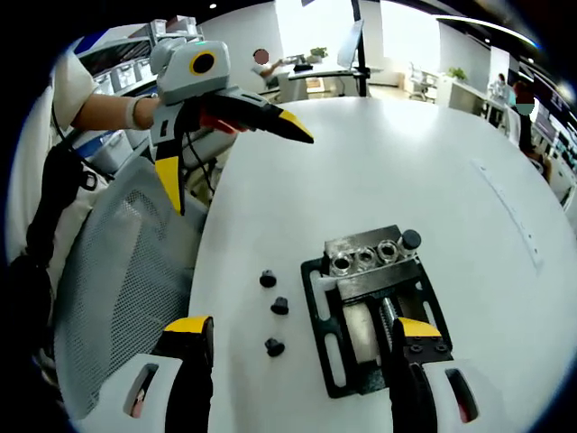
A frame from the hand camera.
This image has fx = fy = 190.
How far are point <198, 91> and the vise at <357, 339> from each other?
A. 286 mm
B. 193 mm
A. 286 mm
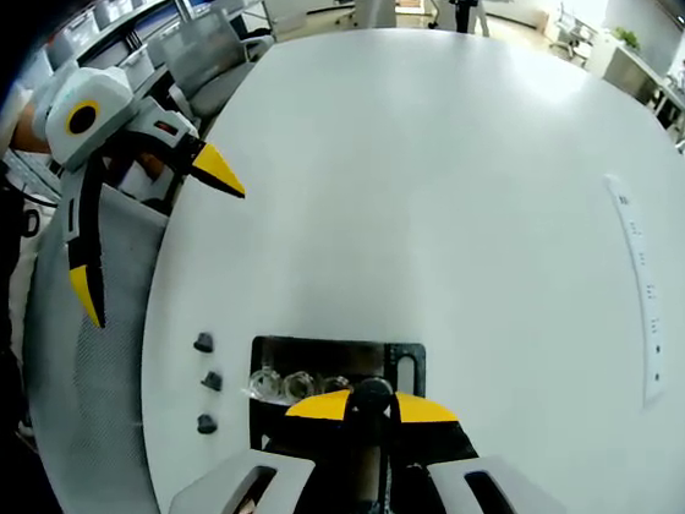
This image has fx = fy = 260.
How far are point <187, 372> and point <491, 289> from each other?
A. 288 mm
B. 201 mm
A. 288 mm
